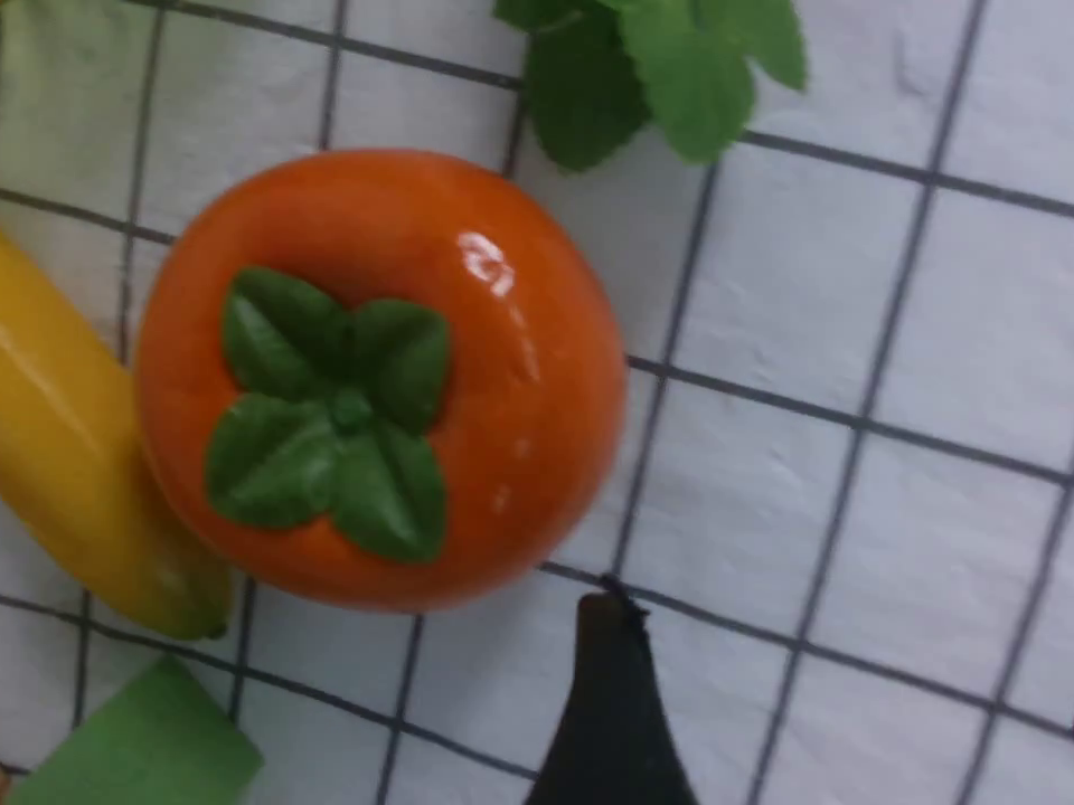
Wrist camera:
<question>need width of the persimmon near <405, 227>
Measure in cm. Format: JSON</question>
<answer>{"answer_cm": 8.2}</answer>
